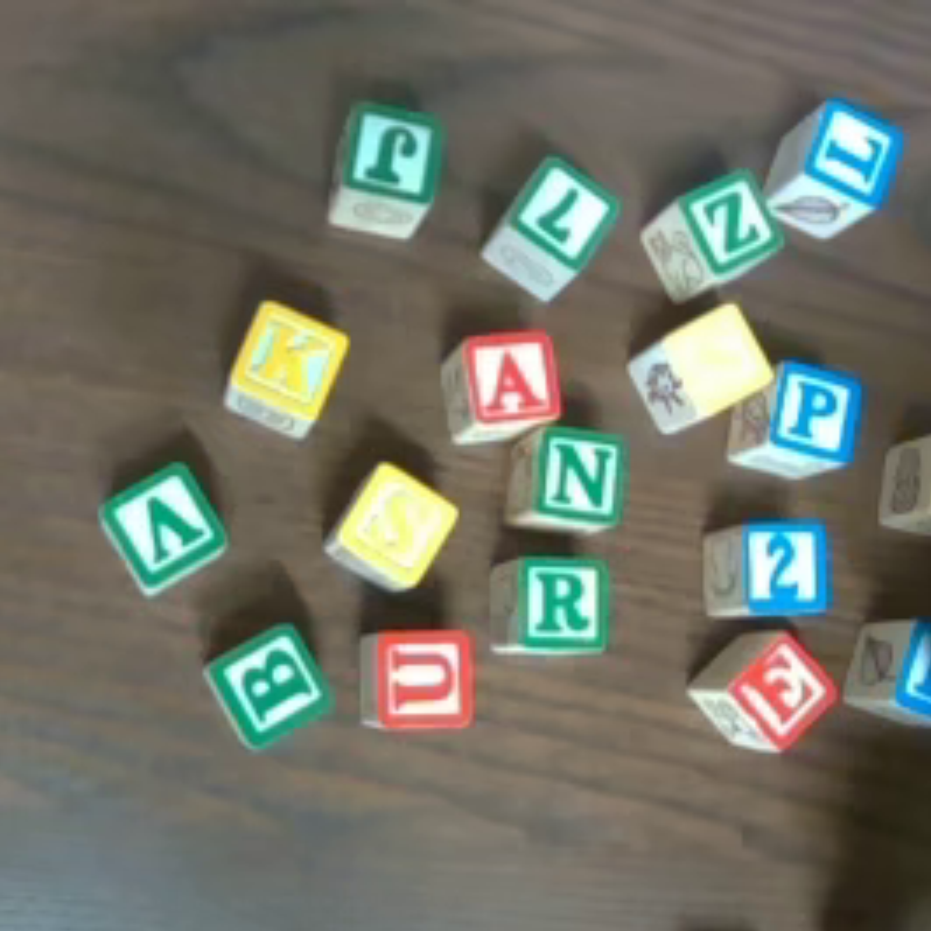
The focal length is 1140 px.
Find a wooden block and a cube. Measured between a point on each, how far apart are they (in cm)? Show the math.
Wooden block: at (694, 372), depth ≈ 37.8 cm
Cube: at (390, 138), depth ≈ 36.7 cm
Difference in the image plane ≈ 12.6 cm
Depth difference = 37.8 − 36.7 = 1.1 cm
Distance = √(difference in the image plane² + depth difference²) = √(12.6² + 1.1²) = 12.6 cm
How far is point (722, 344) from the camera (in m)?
0.379
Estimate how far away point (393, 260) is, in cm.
39.6
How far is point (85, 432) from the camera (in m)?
0.379
